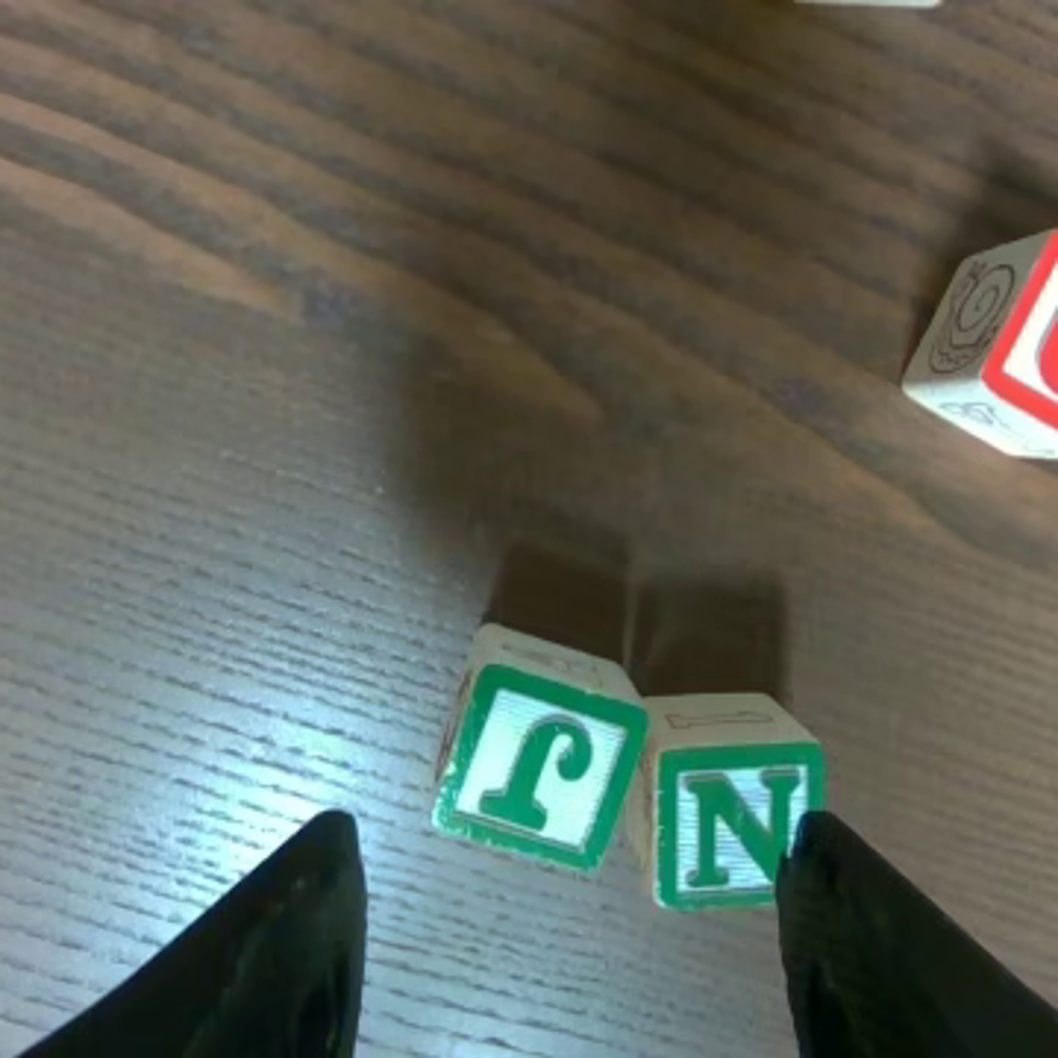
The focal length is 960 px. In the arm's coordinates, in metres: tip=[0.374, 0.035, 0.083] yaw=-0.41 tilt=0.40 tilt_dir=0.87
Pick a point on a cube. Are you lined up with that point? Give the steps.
Cube: pixel (542, 745)
Where the gripper would land: (511, 709)
Offset right in the picture ≈ 0.005 m
Offset up in the picture ≈ -0.006 m
Picture right, in the arm's axes = (cos(yaw), sin(yaw)) = (cos(-0.41), sin(-0.41)) = (0.917, -0.399)
Picture up, in the arm's axes = (-sin(yaw), cos(yaw)) = (0.399, 0.917)
Move = offset right × picture right + offset up × picture up = 0.005 × (0.917, -0.399) + (-0.006) × (0.399, 0.917) = (0.002, -0.007) m
Goal = tip + move = (0.374, 0.035) + (0.002, -0.007) = (0.376, 0.028) m
Length of the move = √(0.002² + (-0.007)²) = 0.007 m
Lined up (within 0.02 m)? 0.007 < 0.02, so yes
